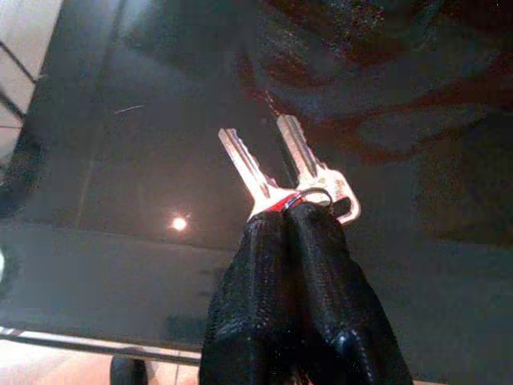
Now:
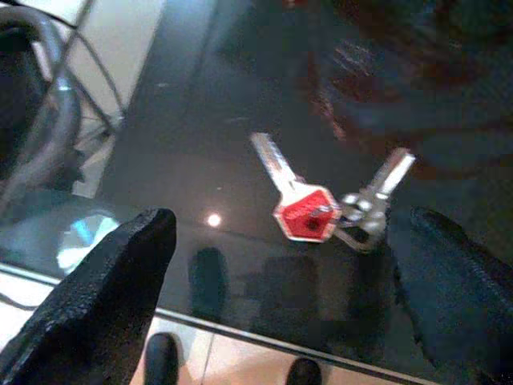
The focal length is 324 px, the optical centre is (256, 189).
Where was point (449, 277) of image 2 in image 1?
on the gripper
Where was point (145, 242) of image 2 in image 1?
on the gripper
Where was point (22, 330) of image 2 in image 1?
on the gripper
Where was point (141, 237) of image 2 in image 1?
on the gripper
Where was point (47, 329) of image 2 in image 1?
on the gripper
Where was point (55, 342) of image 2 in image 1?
on the gripper
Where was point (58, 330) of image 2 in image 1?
on the gripper
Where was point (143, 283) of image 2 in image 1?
on the gripper
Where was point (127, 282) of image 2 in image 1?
on the gripper
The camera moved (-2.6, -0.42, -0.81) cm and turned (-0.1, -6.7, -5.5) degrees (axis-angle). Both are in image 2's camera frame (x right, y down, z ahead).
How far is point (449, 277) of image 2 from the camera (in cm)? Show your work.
Match in image 1: it moves with the camera, so can't triangulate
Depth by eye ~ 7.6 cm
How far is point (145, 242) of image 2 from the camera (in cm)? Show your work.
Match in image 1: it moves with the camera, so can't triangulate
Depth by eye ~ 8.0 cm
